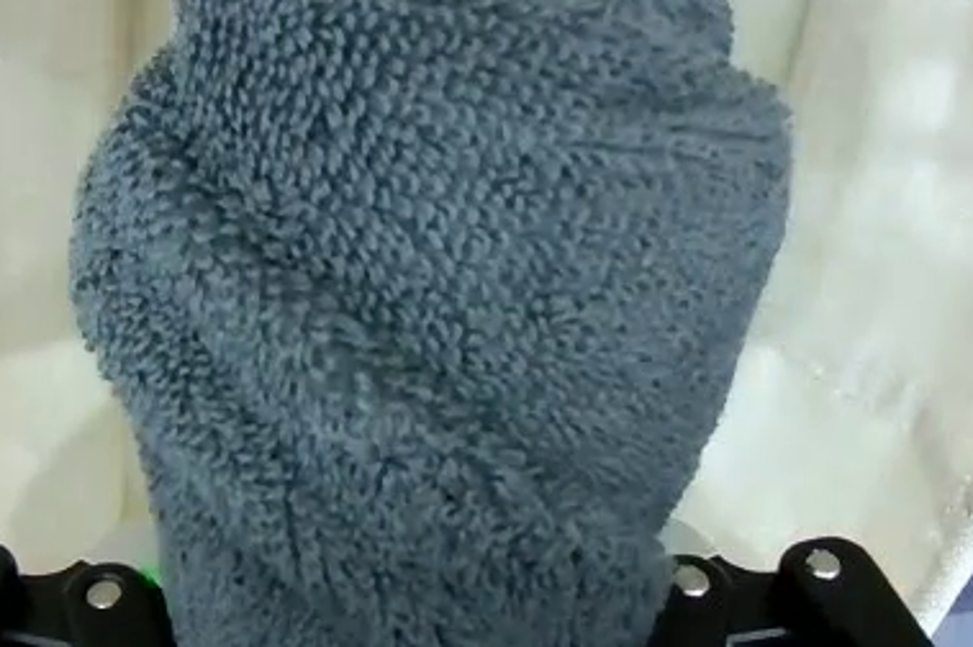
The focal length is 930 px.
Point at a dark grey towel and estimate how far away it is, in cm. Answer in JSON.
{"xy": [435, 193], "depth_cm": 8.1}
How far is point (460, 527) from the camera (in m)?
0.08
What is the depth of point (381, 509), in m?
0.08
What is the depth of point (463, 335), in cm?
8.2
